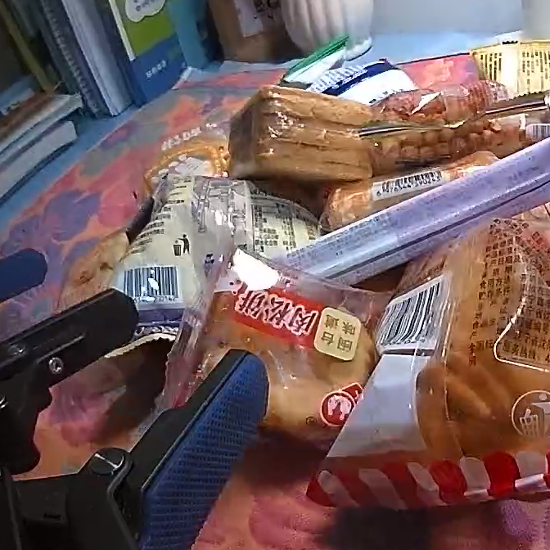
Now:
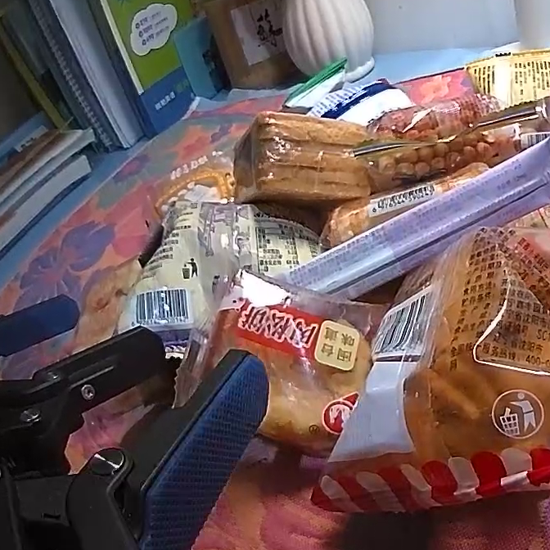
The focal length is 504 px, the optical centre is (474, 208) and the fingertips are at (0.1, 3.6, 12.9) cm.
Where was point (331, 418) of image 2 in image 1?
[329, 410]
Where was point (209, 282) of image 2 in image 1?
[201, 260]
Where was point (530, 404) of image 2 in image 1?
out of view
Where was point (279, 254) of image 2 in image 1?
[275, 234]
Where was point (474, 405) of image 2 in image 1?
[484, 403]
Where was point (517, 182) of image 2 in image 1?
[529, 173]
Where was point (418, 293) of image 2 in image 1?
[426, 283]
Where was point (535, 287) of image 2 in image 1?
out of view
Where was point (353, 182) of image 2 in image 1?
[355, 163]
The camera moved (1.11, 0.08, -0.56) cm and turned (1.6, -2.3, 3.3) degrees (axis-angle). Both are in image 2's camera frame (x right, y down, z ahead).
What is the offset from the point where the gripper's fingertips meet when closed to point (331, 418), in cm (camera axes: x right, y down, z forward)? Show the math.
Same point in image 1: (329, 410)
Lens distortion: too large to triangulate
Depth by eye ≈ 15.1 cm
Right of the camera ≈ -4.7 cm
Down from the camera ≈ 6.9 cm
Offset = (right, down, depth) − fingertips = (-4.7, 6.9, 15.1) − (0.1, 3.6, 12.9) = (-4.8, 3.3, 2.2) cm
Is that point where the fingertips would close? no
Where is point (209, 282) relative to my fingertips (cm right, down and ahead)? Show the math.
Same point in image 1: (201, 260)
Lens distortion: too large to triangulate
Depth by eye ≈ 19.0 cm
Right of the camera ≈ -11.2 cm
Down from the camera ≈ 3.1 cm
Offset = (right, down, depth) − fingertips = (-11.2, 3.1, 19.0) − (0.1, 3.6, 12.9) = (-11.3, -0.5, 6.1) cm
Is that point where the fingertips would close? no
